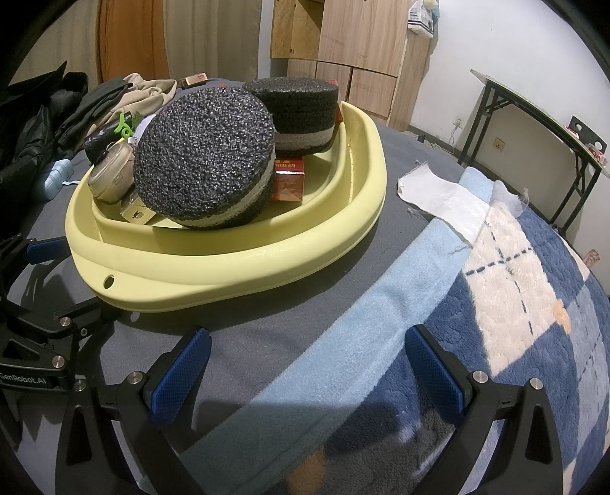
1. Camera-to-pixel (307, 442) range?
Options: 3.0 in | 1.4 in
3.0 in
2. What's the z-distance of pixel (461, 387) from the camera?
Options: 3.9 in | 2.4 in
2.4 in
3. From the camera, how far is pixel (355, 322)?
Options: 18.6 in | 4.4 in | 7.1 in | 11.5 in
4.4 in
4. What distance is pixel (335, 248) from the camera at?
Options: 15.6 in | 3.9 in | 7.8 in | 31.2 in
3.9 in
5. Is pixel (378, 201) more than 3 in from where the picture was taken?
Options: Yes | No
Yes
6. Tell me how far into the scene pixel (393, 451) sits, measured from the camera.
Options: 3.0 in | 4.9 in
3.0 in
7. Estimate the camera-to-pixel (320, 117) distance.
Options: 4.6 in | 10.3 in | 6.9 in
4.6 in
